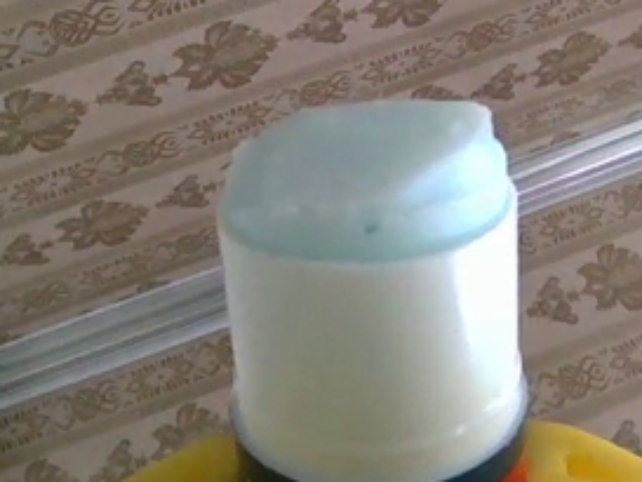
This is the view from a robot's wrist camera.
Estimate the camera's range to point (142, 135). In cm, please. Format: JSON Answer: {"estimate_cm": 66.2}
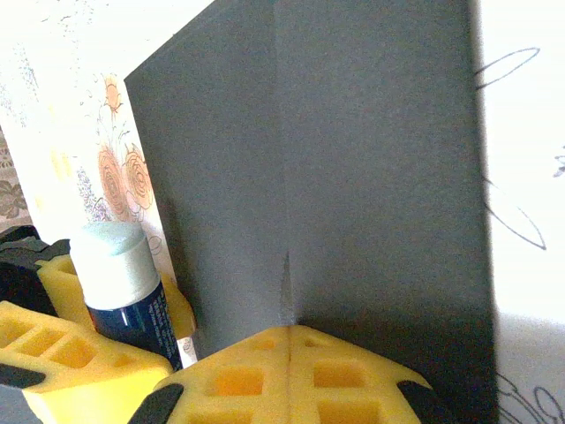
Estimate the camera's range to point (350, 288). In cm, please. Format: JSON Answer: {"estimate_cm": 7.1}
